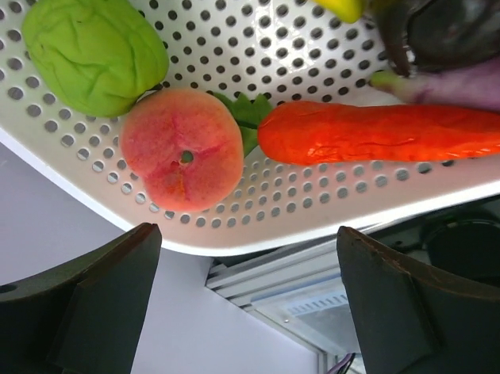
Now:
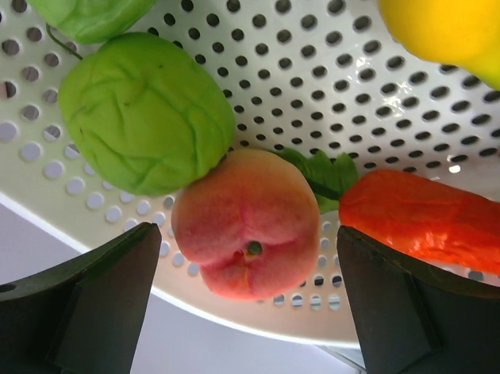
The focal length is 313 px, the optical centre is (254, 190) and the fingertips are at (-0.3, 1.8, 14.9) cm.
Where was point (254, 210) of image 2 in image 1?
[183, 118]
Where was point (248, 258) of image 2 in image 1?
[182, 166]
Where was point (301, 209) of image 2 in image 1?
[222, 120]
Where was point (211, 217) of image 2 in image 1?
[149, 125]
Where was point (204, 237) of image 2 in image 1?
[144, 142]
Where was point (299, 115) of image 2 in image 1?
[221, 61]
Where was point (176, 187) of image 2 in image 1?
[120, 99]
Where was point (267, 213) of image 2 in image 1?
[193, 120]
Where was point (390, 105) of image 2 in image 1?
[286, 47]
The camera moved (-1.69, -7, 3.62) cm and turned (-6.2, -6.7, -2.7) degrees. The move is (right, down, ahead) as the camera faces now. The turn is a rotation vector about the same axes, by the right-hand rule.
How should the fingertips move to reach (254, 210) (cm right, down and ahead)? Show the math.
Same point in image 1: (183, 118)
Lens distortion: small
Without the rotation = (183, 118) rotated by (6.2, 6.7, 2.7) degrees = (223, 81)
Disparity in y = 81 - 210 = -129 px
Pixels from centre = 81 - 190 = -109 px
Depth = (focal length × move down - pixels from centre × move ahead) / disparity = (313 × (-7) - (-109) × 3.62) / (-129) = (-2191 - (-394.58)) / (-129) = -1796.42 / (-129) = 13.9 cm
Right of the camera = (x - centre x) × depth / focal length = (254 - 254) × 13.9 / 313 = 0.0 cm
Down from the camera = (y - centre y) × depth / focal length = (210 - 190) × 13.9 / 313 = 0.9 cm
Offset = (right, down, depth) - fingertips = (0.0, 0.9, 13.9) - (-0.3, 1.8, 14.9) = (0.3, -0.9, -1.0) cm
If I closed now, would that point be between the fingertips? maybe
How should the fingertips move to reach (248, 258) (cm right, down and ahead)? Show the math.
Same point in image 1: (182, 166)
Lens distortion: small
Without the rotation = (182, 166) rotated by (6.2, 6.7, 2.7) degrees = (221, 130)
Disparity in y = 130 - 258 = -128 px
Pixels from centre = 130 - 190 = -60 px
Depth = (focal length × move down - pixels from centre × move ahead) / disparity = (313 × (-7) - (-60) × 3.62) / (-128) = (-2191 - (-217.2)) / (-128) = -1973.8 / (-128) = 15.4 cm
Right of the camera = (x - centre x) × depth / focal length = (248 - 254) × 15.4 / 313 = -0.3 cm
Down from the camera = (y - centre y) × depth / focal length = (258 - 190) × 15.4 / 313 = 3.3 cm
Offset = (right, down, depth) - fingertips = (-0.3, 3.3, 15.4) - (-0.3, 1.8, 14.9) = (0.0, 1.5, 0.5) cm
If I closed now, would that point be between the fingertips? maybe
